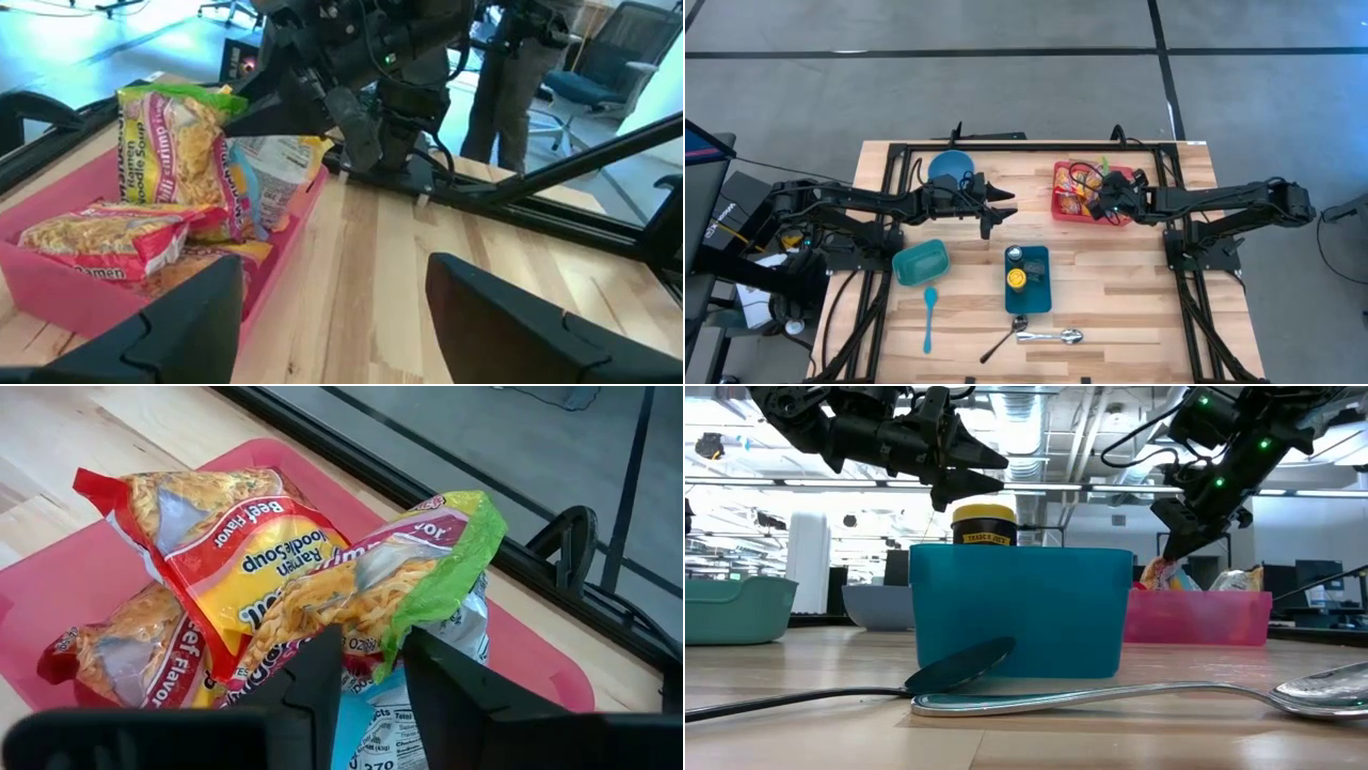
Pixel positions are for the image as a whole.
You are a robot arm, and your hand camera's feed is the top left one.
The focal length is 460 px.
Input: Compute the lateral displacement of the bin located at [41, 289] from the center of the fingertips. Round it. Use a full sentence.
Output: The left/right displacement of the bin located at [41, 289] relative to the tool tip is 18 centimeters to the left.
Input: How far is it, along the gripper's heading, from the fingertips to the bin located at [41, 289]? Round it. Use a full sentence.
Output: The axial distance from the jaws to the bin located at [41, 289] is 17 centimeters.
